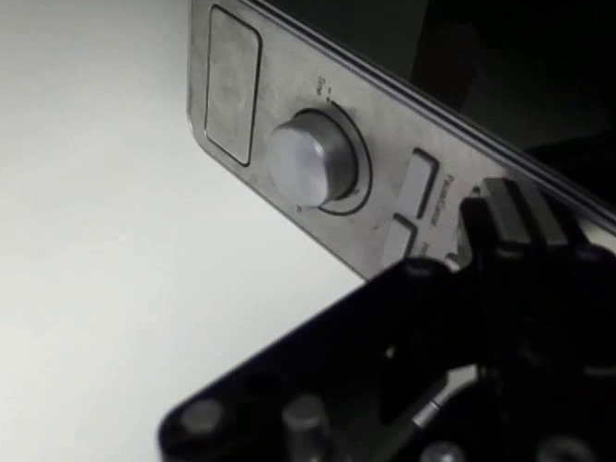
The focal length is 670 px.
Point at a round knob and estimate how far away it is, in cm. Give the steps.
Location: (312, 159)
Edges: (289, 120), (340, 199)
Size in pixels = √((340 - 289)² + (199 - 120)²) = 94 px
Physical size ≈ 3.1 cm
Distance from the camera = focal length · physical size / size in pixels = 670 · 3.1 / 94 = 22.1 cm
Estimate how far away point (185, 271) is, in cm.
35.9
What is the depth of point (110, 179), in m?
0.282
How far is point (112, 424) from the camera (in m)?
0.383
